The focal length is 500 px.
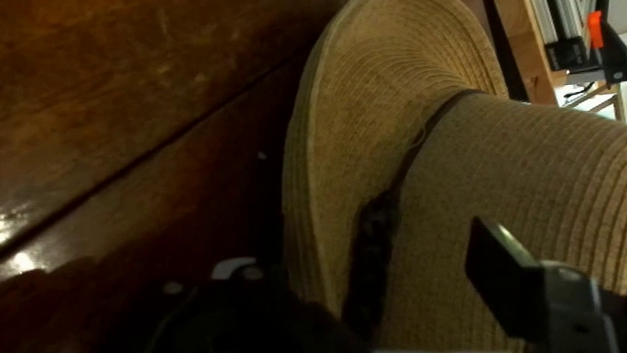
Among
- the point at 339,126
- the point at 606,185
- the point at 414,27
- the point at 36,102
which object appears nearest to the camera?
the point at 36,102

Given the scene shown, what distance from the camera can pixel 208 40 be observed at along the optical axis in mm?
189

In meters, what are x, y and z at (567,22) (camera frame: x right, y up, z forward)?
(0.276, 0.169, 0.570)

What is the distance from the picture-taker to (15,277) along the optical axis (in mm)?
128

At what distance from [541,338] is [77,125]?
0.132 meters

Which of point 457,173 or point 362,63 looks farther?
point 362,63

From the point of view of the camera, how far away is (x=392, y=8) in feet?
0.917

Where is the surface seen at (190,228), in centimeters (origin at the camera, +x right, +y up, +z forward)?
(-4.3, -1.8, 17.4)

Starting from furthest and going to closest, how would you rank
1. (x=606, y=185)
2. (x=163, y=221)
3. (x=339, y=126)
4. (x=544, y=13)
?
(x=544, y=13) → (x=339, y=126) → (x=606, y=185) → (x=163, y=221)

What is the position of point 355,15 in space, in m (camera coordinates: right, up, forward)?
(0.019, 0.073, 0.231)

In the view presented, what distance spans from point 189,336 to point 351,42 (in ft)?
0.610

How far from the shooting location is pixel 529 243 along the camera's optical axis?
190 millimetres

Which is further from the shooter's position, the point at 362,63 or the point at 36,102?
the point at 362,63

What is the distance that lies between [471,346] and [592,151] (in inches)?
3.66

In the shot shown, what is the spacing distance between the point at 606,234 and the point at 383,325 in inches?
3.64

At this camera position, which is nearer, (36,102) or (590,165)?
(36,102)

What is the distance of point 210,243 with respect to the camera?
0.591ft

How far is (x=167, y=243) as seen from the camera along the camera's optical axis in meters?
0.166

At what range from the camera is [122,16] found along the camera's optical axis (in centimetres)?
16.1

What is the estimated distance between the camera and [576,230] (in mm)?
189

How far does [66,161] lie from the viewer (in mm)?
142

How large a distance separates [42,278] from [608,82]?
2.334 feet
